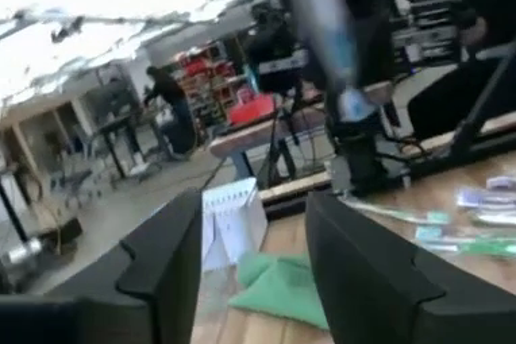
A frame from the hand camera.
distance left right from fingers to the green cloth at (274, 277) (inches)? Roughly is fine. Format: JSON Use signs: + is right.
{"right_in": 2}

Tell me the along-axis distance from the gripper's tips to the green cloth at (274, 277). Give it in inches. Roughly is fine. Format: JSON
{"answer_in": 14}

